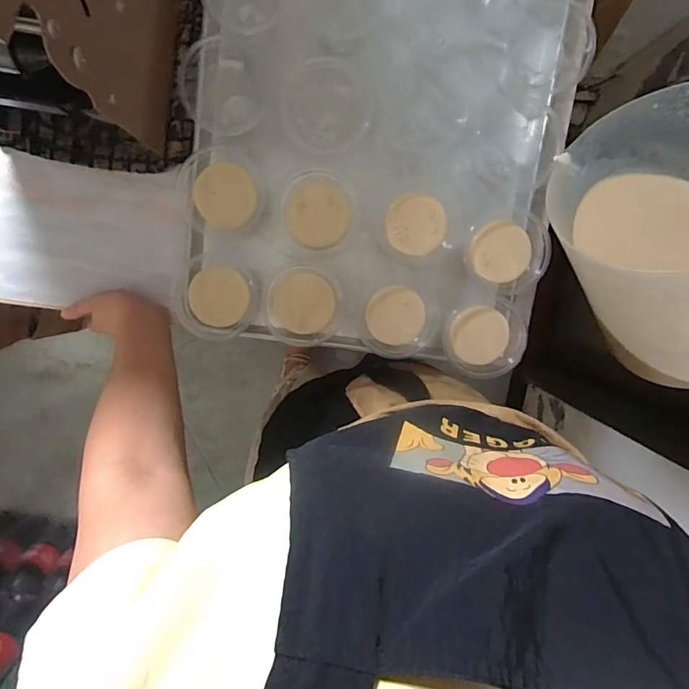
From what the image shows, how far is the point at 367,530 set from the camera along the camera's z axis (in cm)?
24.6

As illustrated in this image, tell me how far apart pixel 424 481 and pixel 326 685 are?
0.417 feet

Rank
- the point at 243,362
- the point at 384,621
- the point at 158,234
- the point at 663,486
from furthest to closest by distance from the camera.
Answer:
the point at 243,362
the point at 663,486
the point at 158,234
the point at 384,621

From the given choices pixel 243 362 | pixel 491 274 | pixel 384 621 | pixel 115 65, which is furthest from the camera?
pixel 243 362

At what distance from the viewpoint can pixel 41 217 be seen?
548 millimetres

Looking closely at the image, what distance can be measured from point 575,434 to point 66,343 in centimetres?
148.4

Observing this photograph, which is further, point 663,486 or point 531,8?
point 663,486

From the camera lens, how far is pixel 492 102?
20.96 inches

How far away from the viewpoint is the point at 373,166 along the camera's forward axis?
0.54 meters

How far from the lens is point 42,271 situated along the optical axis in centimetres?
56.0

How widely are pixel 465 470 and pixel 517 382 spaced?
113.8 cm

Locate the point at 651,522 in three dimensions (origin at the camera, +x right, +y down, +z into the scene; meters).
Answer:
(0.173, 0.100, 0.249)

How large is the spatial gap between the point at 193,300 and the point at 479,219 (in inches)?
14.05

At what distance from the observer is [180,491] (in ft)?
1.17

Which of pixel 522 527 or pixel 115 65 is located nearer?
pixel 522 527

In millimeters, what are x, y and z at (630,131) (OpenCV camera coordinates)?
(263, -196, 406)

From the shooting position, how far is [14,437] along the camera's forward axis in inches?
54.50

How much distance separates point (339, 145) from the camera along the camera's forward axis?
52.3cm

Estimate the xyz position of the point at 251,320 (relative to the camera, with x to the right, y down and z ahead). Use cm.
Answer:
(-10.5, -2.7, 49.7)

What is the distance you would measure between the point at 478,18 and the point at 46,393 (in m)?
1.52

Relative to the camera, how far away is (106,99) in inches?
14.41

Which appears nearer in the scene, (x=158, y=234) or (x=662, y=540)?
(x=662, y=540)

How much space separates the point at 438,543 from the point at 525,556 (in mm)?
43
